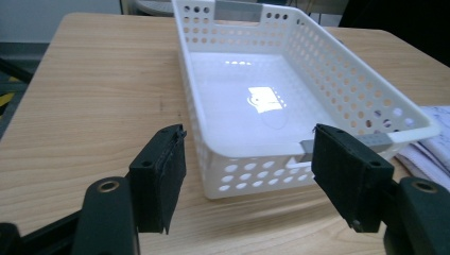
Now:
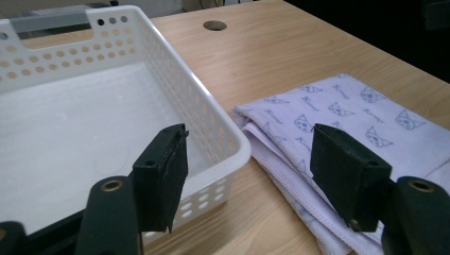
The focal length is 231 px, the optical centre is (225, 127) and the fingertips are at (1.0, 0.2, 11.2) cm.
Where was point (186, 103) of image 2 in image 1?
[344, 91]
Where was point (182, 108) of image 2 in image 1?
[332, 95]
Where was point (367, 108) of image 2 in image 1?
out of view
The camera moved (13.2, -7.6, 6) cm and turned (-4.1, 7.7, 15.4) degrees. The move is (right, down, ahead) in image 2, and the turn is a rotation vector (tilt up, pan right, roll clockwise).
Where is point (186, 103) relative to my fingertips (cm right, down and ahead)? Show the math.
In image 1: (344, 91)
Lens distortion: small
Corrected for the turn = (344, 91) rotated by (4.1, -7.7, -15.4) degrees = (294, 51)
Disparity in x = 294 - 186 = 108 px
Pixels from centre = 294 - 225 = 69 px
Depth = (focal length * move right - pixels from centre * move ahead) / disparity = (231 * 13.2 - 69 * 6) / 108 = (3049.2 - 414) / 108 = 2635.2 / 108 = 24.4 cm
Right of the camera = (x - centre x) * depth / focal length = (186 - 225) * 24.4 / 231 = -4.1 cm
Down from the camera = (y - centre y) * depth / focal length = (103 - 127) * 24.4 / 231 = -2.5 cm
From the fingertips = (right, down, depth) - fingertips = (-4.1, -2.5, 24.4) - (1.0, 0.2, 11.2) = (-5.1, -2.7, 13.2) cm
Would the fingertips close on that exact spot? no
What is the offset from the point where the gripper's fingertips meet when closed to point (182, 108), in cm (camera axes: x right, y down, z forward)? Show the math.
In image 1: (332, 95)
Lens distortion: small
Corrected for the turn = (332, 95) rotated by (4.1, -7.7, -15.4) degrees = (284, 58)
Disparity in x = 284 - 182 = 102 px
Pixels from centre = 284 - 225 = 59 px
Depth = (focal length * move right - pixels from centre * move ahead) / disparity = (231 * 13.2 - 59 * 6) / 102 = (3049.2 - 354) / 102 = 2695.2 / 102 = 26.4 cm
Right of the camera = (x - centre x) * depth / focal length = (182 - 225) * 26.4 / 231 = -4.9 cm
Down from the camera = (y - centre y) * depth / focal length = (108 - 127) * 26.4 / 231 = -2.2 cm
From the fingertips = (right, down, depth) - fingertips = (-4.9, -2.2, 26.4) - (1.0, 0.2, 11.2) = (-5.9, -2.4, 15.2) cm
Would the fingertips close on that exact spot? no
